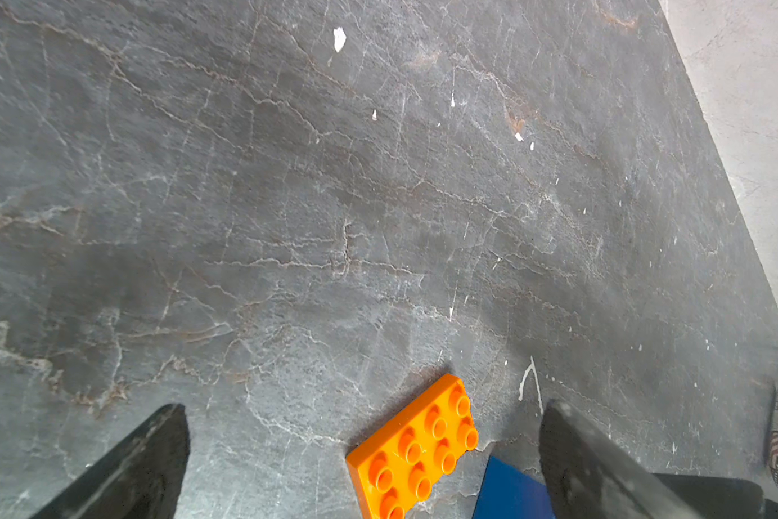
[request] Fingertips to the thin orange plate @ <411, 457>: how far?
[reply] The fingertips are 0.081 m from the thin orange plate @ <411, 457>.
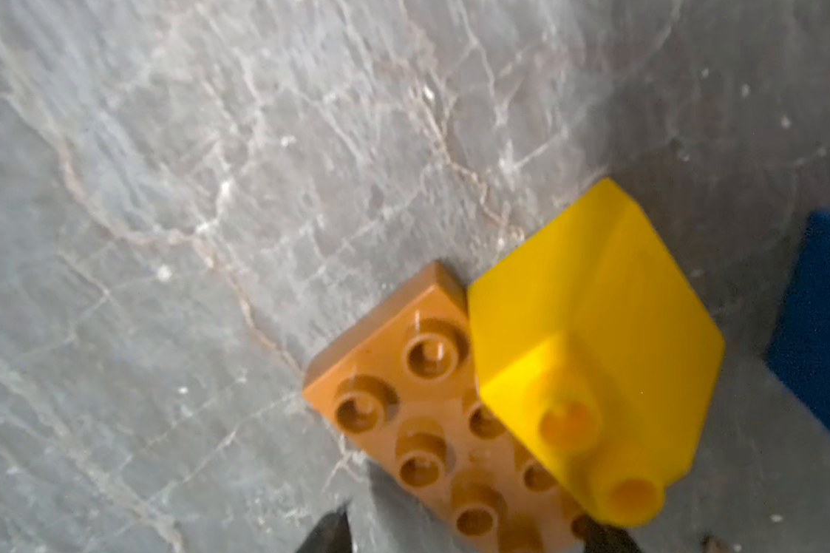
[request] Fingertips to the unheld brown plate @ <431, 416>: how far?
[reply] The fingertips are 0.030 m from the unheld brown plate @ <431, 416>.
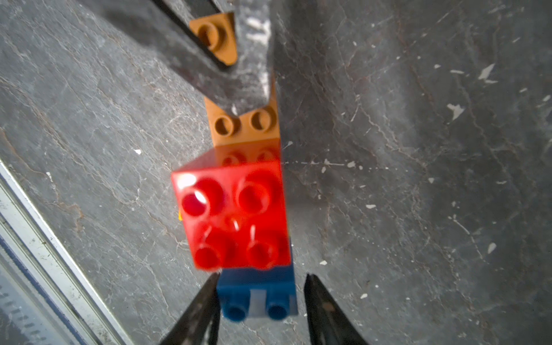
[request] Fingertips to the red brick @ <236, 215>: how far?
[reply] The fingertips are 0.056 m from the red brick @ <236, 215>.
